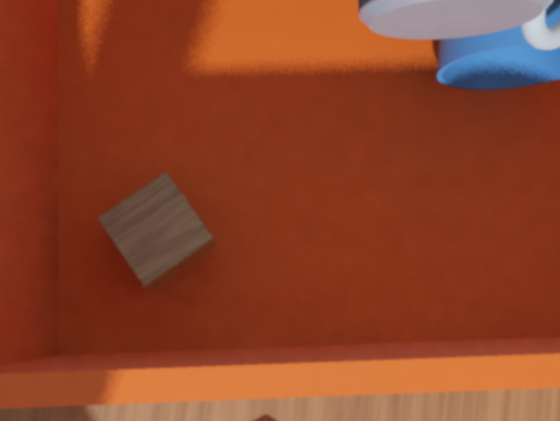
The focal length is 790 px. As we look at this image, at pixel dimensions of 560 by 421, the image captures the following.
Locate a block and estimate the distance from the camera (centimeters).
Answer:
[156, 231], 40.3 centimeters

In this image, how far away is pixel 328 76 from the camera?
1.522ft

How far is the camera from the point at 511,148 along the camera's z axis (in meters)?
0.464

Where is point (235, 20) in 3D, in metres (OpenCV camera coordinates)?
(-0.026, -0.111, 0.465)

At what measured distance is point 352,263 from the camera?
1.475 ft

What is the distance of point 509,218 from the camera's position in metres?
0.458

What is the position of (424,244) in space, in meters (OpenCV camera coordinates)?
(0.082, 0.019, 0.453)

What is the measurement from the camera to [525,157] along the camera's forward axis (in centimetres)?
46.3

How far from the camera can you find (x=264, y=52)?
0.464 metres

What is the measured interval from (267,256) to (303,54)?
12.0 centimetres

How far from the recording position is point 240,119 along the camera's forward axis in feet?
1.501

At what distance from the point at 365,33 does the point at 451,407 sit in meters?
0.219

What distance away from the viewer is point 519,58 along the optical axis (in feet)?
1.516

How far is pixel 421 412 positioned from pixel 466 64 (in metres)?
0.198

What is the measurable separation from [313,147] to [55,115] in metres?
0.148
